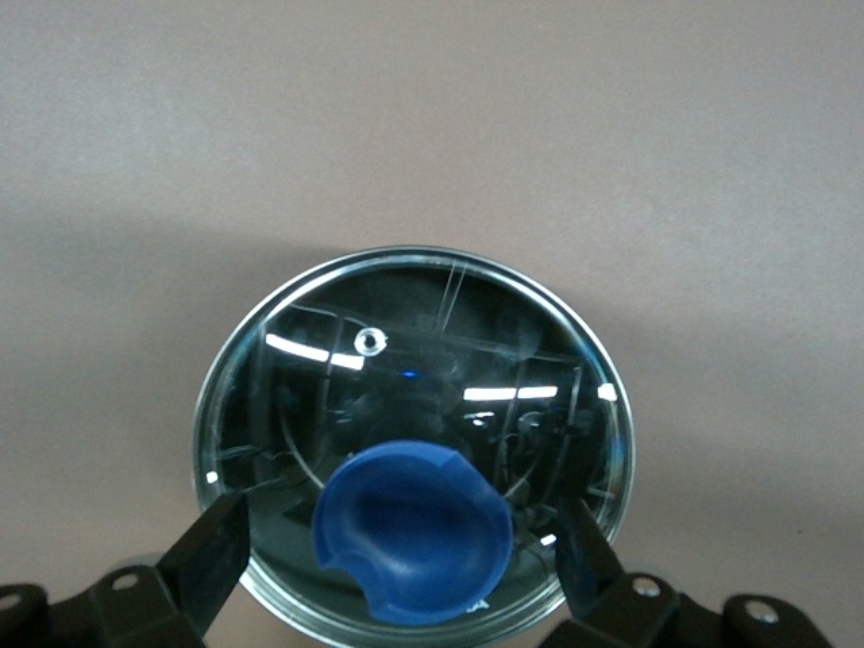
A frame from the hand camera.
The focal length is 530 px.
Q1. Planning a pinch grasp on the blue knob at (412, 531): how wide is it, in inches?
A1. 2.3 inches wide.

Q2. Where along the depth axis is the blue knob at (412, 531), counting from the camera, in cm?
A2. 15.8 centimeters or so.

